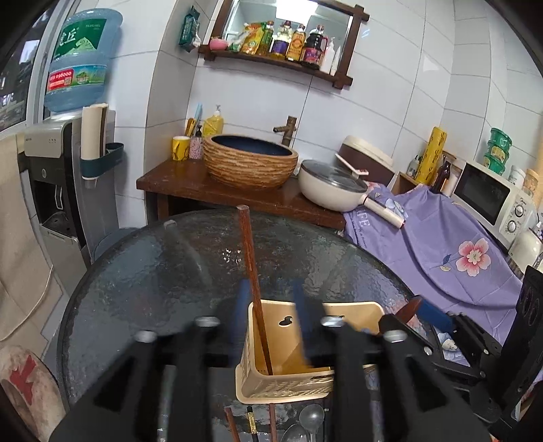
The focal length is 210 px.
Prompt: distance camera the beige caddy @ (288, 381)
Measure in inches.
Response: That's 5.0 inches.

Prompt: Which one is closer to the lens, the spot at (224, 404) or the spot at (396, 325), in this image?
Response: The spot at (396, 325), it seems.

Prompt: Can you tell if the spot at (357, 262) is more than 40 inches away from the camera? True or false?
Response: false

